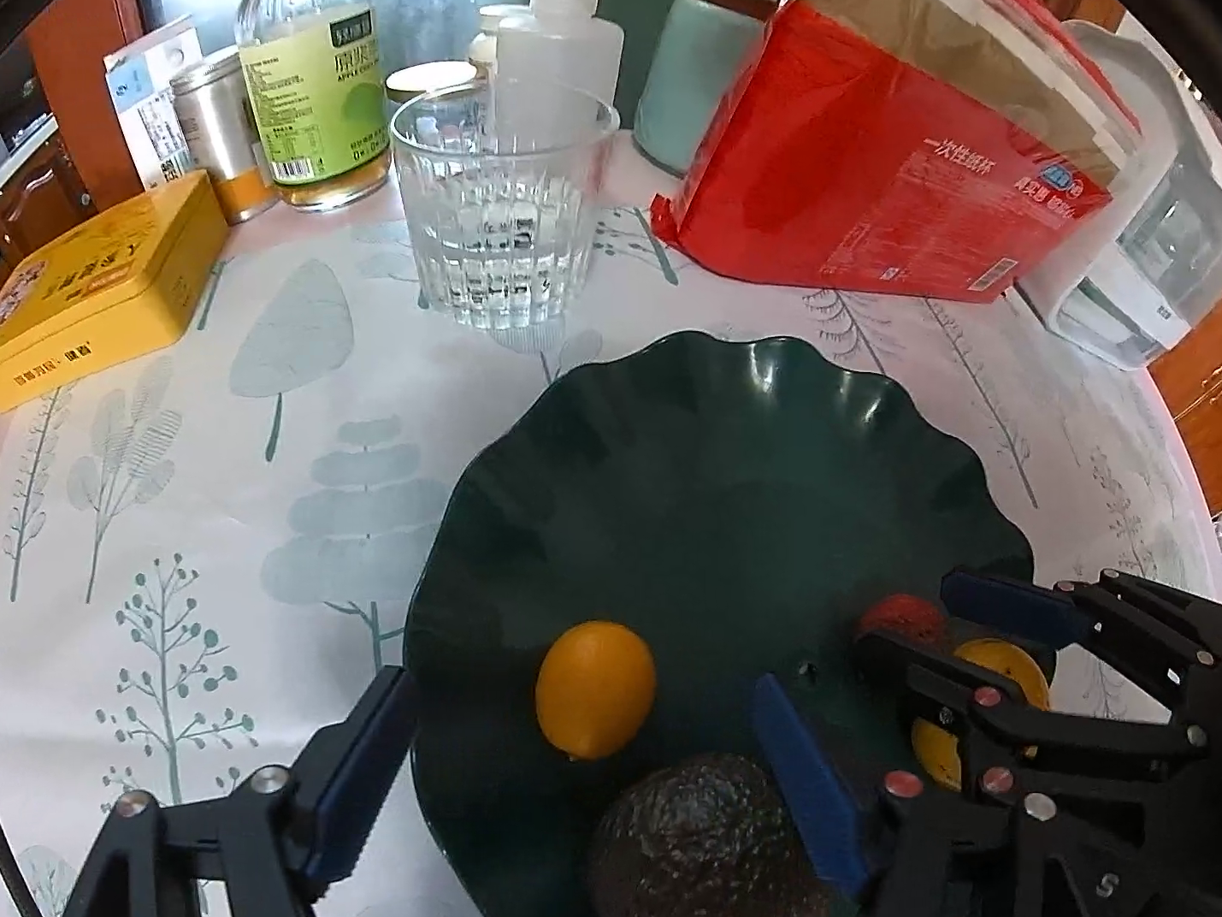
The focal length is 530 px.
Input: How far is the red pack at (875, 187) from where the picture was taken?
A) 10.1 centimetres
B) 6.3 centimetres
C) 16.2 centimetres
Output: C
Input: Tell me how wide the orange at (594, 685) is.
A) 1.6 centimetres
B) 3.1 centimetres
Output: B
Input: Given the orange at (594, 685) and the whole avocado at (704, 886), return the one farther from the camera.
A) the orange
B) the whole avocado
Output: A
